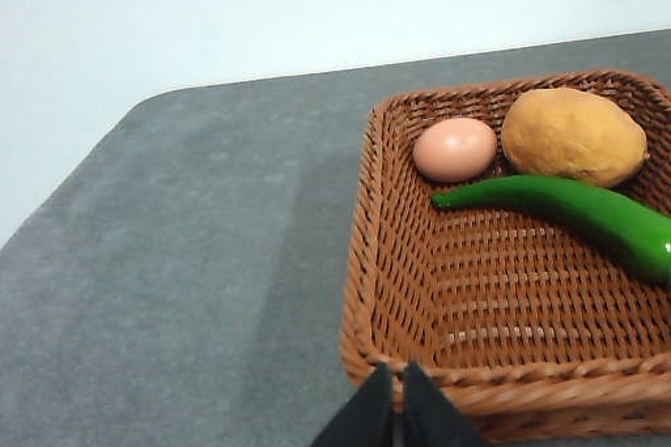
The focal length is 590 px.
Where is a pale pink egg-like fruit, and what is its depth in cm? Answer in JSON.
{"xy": [454, 149], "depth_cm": 39.9}
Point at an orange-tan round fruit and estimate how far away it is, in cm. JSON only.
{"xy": [573, 136], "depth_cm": 35.6}
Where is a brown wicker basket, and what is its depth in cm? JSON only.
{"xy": [402, 303], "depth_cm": 27.1}
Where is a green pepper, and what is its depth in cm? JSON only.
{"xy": [585, 220], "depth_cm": 32.2}
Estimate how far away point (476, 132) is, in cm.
40.4
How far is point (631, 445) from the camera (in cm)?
24.0
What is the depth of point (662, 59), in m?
0.62
